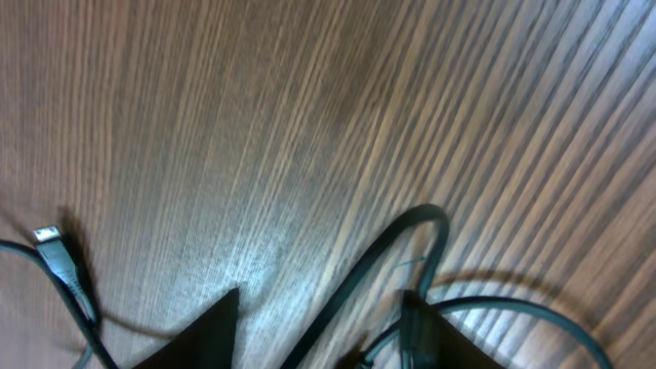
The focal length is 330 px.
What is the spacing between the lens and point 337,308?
175 mm

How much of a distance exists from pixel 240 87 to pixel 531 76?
11.9 centimetres

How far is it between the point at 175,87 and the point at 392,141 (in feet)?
0.33

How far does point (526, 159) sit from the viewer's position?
0.14m

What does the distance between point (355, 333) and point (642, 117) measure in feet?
0.52

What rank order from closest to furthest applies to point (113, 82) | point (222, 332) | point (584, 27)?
point (222, 332) → point (584, 27) → point (113, 82)

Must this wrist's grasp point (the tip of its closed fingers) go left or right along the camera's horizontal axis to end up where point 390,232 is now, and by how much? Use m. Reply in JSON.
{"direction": "right", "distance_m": 0.031}

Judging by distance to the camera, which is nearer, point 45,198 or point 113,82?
point 113,82

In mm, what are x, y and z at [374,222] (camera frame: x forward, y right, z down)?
(157, 24, 18)

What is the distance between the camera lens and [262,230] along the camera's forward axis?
167 mm

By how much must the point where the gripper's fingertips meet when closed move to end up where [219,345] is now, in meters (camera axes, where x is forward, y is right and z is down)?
(-0.023, -0.023, 0.000)

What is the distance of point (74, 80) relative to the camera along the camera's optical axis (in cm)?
15.7

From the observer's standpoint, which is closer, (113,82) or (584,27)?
(584,27)

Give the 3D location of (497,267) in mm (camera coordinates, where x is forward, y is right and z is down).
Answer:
(155, 81, 39)

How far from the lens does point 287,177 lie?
0.513 feet

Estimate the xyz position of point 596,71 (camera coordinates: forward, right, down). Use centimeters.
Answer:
(12.5, 10.3, -4.3)

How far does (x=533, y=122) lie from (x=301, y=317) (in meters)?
0.15

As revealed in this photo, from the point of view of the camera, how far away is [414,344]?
7.9cm

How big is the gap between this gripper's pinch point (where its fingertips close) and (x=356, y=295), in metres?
0.08

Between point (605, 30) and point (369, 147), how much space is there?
0.10 meters

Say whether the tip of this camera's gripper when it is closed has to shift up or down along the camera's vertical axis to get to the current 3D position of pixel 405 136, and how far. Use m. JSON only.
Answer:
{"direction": "up", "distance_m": 0.055}

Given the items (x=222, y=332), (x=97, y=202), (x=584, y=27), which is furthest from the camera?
(x=97, y=202)

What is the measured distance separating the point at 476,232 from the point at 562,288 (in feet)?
0.16

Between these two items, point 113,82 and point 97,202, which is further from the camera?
point 97,202

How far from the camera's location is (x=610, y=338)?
0.16 metres

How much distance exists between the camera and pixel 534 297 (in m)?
0.16

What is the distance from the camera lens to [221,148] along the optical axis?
0.513 feet
